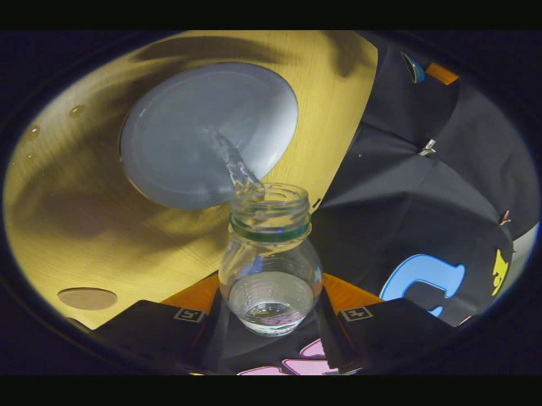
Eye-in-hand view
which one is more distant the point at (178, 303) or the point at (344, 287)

the point at (344, 287)

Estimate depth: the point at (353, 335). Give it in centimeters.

about 5.3 centimetres

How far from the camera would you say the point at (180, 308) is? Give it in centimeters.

about 7.2 centimetres

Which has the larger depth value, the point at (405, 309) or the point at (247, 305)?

the point at (247, 305)

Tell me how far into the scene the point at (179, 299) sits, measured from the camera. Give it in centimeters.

about 8.7 centimetres

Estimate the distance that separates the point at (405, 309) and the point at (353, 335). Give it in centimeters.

about 3.7 centimetres

